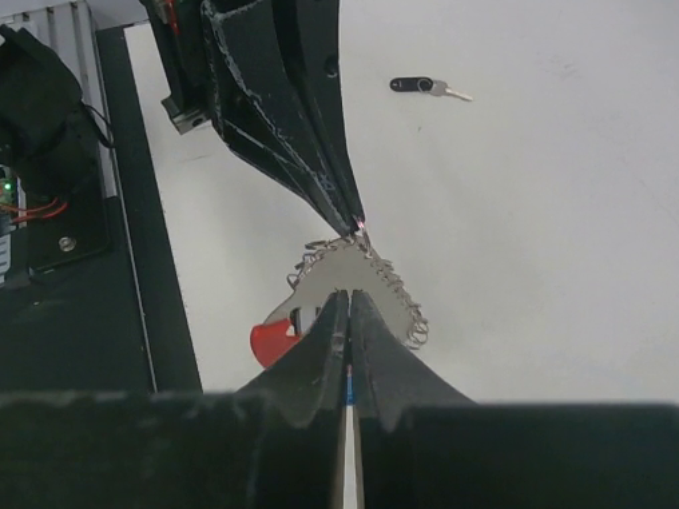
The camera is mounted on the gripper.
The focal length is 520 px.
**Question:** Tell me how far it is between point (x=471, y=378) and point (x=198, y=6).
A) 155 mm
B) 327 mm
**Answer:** B

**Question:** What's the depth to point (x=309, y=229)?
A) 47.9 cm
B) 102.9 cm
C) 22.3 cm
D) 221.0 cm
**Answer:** A

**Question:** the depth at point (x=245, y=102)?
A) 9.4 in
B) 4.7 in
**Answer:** A

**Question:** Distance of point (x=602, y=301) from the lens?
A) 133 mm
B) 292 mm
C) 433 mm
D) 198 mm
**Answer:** C

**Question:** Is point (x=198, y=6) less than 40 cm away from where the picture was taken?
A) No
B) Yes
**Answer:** B

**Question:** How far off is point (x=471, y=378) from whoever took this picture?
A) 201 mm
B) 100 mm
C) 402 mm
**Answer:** C

